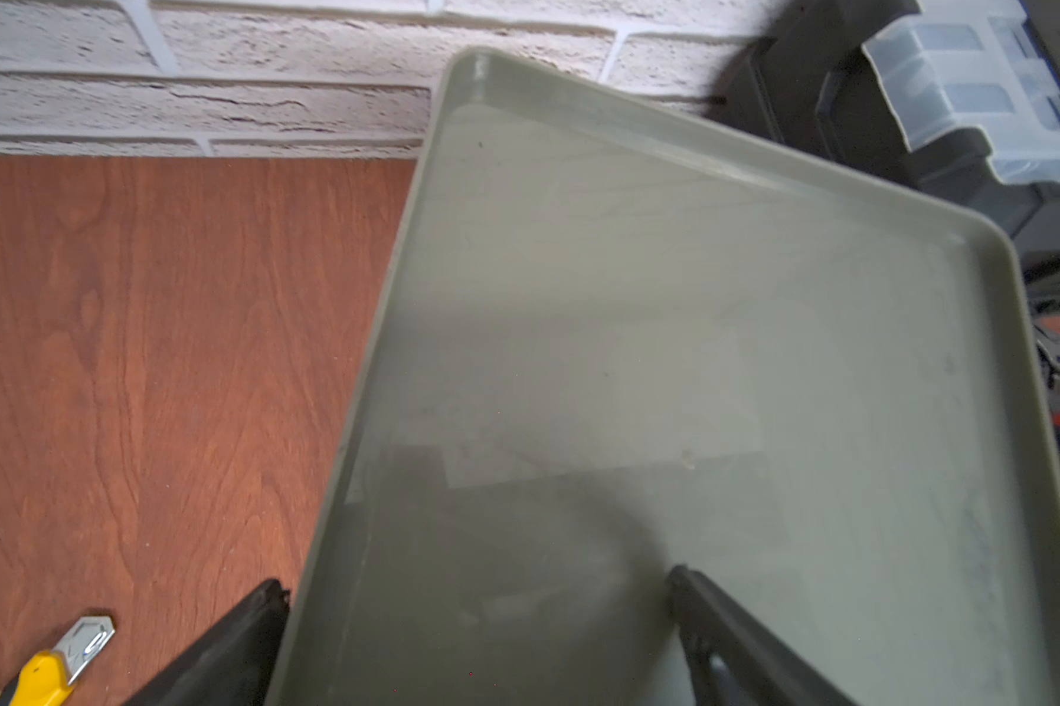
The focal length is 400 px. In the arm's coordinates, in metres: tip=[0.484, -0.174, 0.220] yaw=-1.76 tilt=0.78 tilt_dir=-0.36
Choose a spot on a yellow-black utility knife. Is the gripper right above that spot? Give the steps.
Yellow-black utility knife: pixel (42, 682)
Going straight down, the gripper lands at: (485, 587)
Error right in the image ≈ -0.220 m
Error up in the image ≈ -0.075 m
Image right, in the arm's axes = (cos(yaw), sin(yaw)) = (cos(-1.76), sin(-1.76)) = (-0.188, -0.982)
Image up, in the arm's axes = (-sin(yaw), cos(yaw)) = (0.982, -0.188)
Move = error right × image right + error up × image up = -0.220 × (-0.188, -0.982) + (-0.075) × (0.982, -0.188) = (-0.032, 0.230) m
Target = tip + move = (0.484, -0.174) + (-0.032, 0.230) = (0.452, 0.056) m
Distance to move = √((-0.032)² + 0.230²) = 0.232 m
Lined up (within 0.02 m)? 0.232 ≥ 0.02, so no
